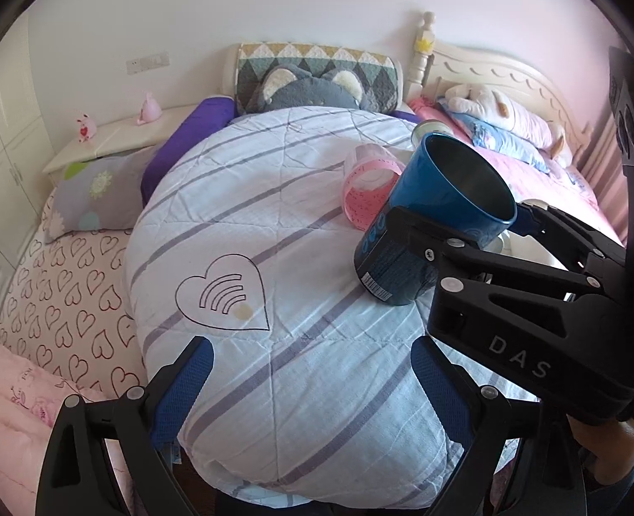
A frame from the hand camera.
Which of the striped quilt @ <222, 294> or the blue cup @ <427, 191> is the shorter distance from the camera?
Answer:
blue cup
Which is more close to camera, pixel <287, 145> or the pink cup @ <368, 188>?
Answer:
pink cup @ <368, 188>
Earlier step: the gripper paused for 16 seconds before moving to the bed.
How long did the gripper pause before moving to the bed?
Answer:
16 seconds
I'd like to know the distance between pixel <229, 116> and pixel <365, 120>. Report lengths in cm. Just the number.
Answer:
60.2
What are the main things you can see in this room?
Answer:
A blue cup, a pink cup-like item, a striped quilt, pillows, beds, white cabinets and black grippers.
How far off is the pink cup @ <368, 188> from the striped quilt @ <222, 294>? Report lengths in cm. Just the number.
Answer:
14.1
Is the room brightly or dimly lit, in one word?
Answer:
Brightly
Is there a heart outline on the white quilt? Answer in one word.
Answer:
Yes
